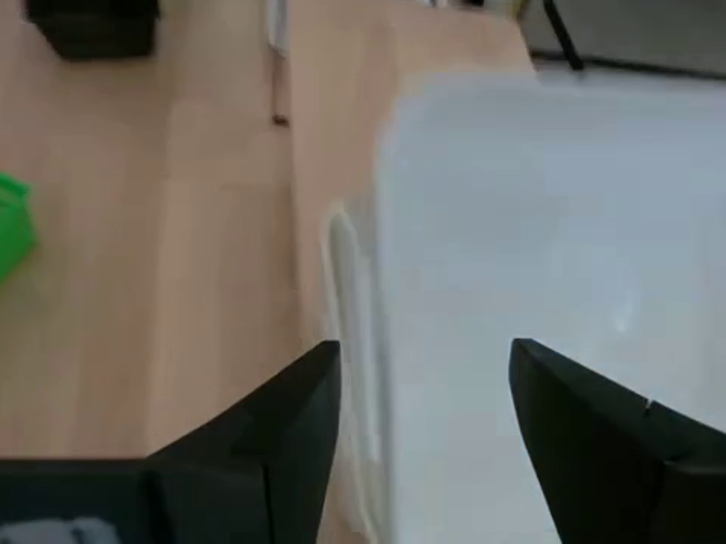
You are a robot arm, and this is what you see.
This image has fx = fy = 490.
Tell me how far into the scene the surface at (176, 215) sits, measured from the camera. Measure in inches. The camera is 16.9 inches from the surface at (176, 215).
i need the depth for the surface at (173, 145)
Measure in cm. The depth is 46.2 centimetres.
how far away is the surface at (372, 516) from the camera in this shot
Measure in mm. Close to 208 millimetres.
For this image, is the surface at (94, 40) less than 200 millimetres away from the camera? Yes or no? No.
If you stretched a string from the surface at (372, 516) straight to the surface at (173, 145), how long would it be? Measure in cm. Roughly 38.4 centimetres in a straight line.
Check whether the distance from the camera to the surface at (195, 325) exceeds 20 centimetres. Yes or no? Yes.
